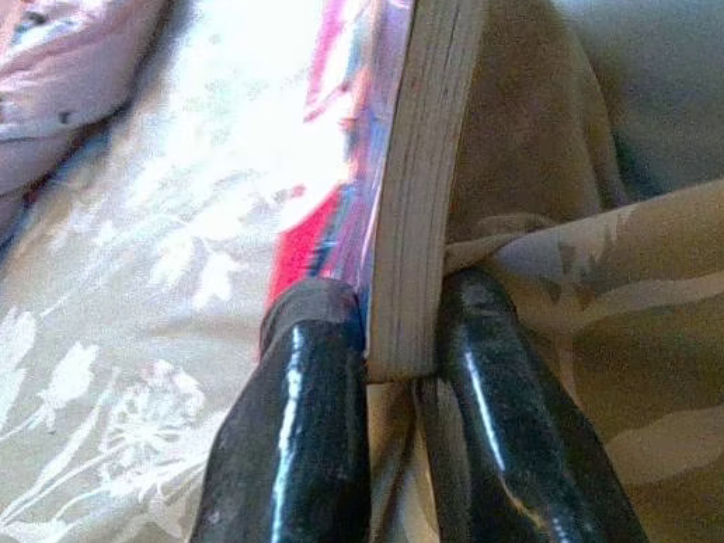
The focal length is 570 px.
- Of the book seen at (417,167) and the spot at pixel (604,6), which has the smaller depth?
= book seen at (417,167)
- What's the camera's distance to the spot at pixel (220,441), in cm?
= 6.5
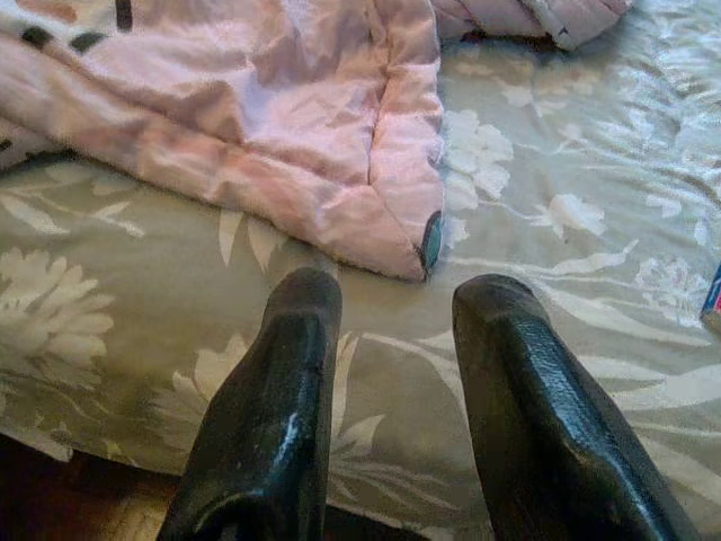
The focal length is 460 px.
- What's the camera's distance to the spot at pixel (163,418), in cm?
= 27.4
